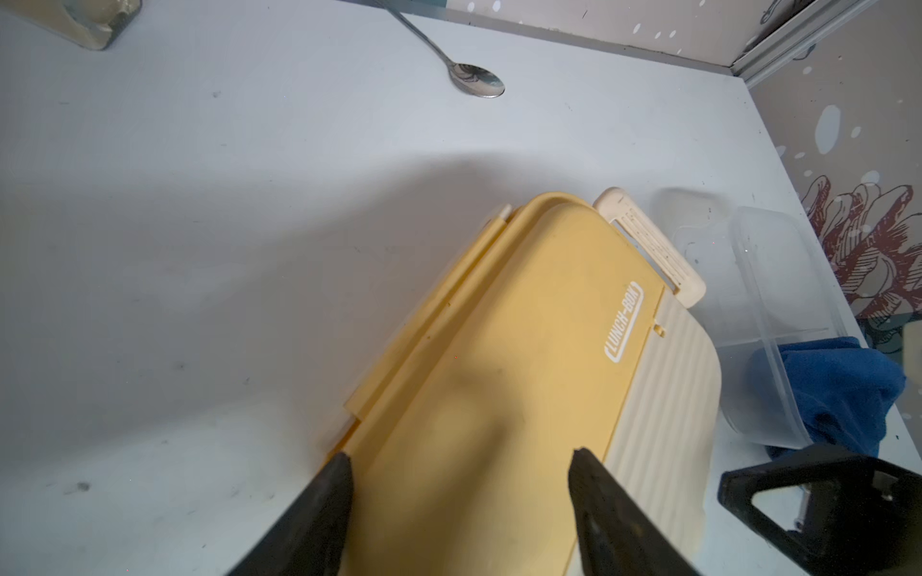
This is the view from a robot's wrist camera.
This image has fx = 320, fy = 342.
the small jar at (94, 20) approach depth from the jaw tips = 0.14 m
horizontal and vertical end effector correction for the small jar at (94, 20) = 0.18 m left and 0.12 m up
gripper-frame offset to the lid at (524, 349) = 0.02 m right, 0.01 m up and 0.04 m forward
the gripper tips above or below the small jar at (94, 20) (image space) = below
